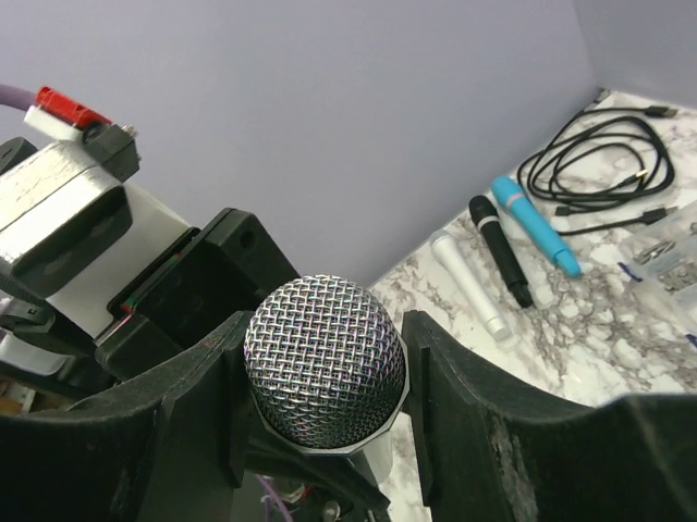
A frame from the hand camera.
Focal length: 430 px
[request] Give an estimate of the distance between point (x=671, y=57) and point (x=472, y=173).
[A] 336 mm [B] 739 mm [C] 153 mm
[reply] [A]
[request] please estimate depth for point (x=284, y=50)
[A] 198 mm [B] 1067 mm [C] 608 mm [D] 347 mm
[reply] [C]
[request] Which has the larger depth value, point (x=603, y=320) or point (x=493, y=286)?
[A] point (x=493, y=286) [B] point (x=603, y=320)
[reply] [A]
[request] I'm trying to figure out if point (x=671, y=57) or point (x=472, y=173) is closer to the camera. Which?
[A] point (x=671, y=57) [B] point (x=472, y=173)
[reply] [A]
[request] camera to point (x=113, y=252) distance pls
[A] 288 mm [B] 164 mm
[reply] [B]
